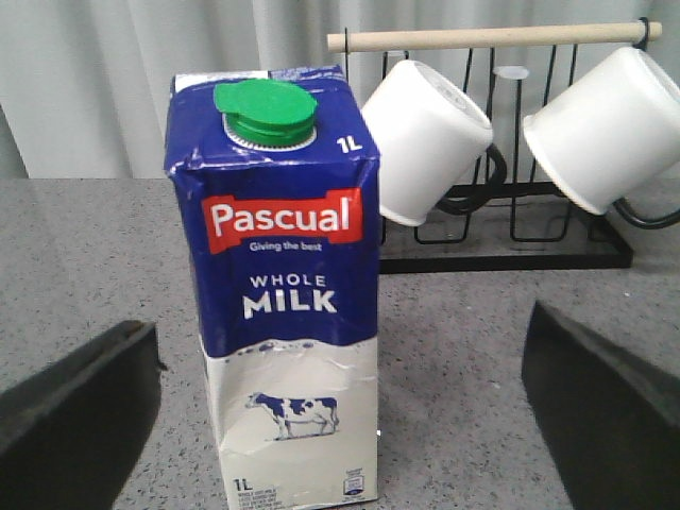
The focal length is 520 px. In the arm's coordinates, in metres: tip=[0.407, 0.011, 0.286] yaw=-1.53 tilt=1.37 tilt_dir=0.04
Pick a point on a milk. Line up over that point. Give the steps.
Milk: pixel (282, 220)
Where the gripper would land: below the image
Offset right in the image ≈ -0.020 m
Offset up in the image ≈ 0.076 m
Image right, in the arm's axes = (cos(yaw), sin(yaw)) = (cos(-1.53), sin(-1.53)) = (0.041, -0.999)
Image up, in the arm's axes = (-sin(yaw), cos(yaw)) = (0.999, 0.041)
Move = offset right · image right + offset up · image up = -0.020 · (0.041, -0.999) + 0.076 · (0.999, 0.041) = (0.075, 0.023) m
Target = tip + move = (0.407, 0.011) + (0.075, 0.023) = (0.482, 0.034) m
Distance to move = √(0.075² + 0.023²) = 0.078 m
Already lined up (within 0.02 m)? 0.078 ≥ 0.02, so no
